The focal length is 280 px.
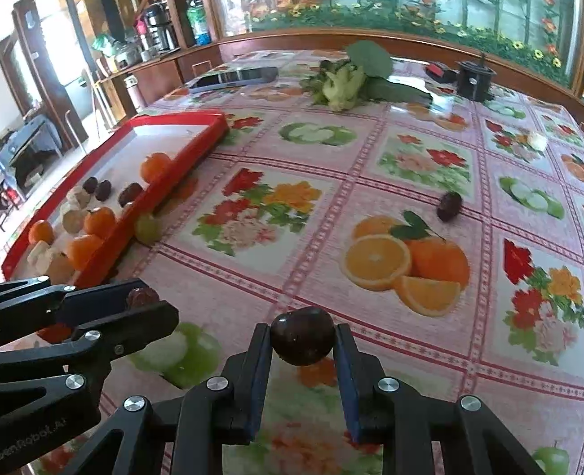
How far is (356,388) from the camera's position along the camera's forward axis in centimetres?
7.3

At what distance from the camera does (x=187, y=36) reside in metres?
1.183

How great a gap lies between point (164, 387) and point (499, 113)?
532 mm

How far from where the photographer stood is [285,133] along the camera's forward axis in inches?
11.62

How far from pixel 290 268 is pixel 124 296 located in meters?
0.106

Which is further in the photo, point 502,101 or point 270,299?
point 502,101

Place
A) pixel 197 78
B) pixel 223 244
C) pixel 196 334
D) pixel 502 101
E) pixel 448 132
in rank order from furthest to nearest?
1. pixel 197 78
2. pixel 502 101
3. pixel 448 132
4. pixel 223 244
5. pixel 196 334

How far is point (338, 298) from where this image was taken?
0.162 metres

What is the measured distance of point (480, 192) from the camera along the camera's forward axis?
0.205 meters

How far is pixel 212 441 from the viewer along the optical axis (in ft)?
0.172

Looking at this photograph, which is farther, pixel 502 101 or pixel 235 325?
pixel 502 101

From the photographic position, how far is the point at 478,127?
283 millimetres

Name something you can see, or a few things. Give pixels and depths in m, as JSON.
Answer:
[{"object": "dark round fruit", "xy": [302, 336], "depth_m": 0.108}, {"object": "date", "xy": [143, 297], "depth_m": 0.130}]

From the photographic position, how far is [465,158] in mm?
240

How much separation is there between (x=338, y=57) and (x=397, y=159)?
401mm

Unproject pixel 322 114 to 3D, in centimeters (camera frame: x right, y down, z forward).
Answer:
(3.6, -15.2, 31.7)

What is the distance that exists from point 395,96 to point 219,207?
28.8 cm

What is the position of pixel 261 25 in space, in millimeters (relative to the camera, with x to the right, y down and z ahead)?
(-158, -1072, 1084)
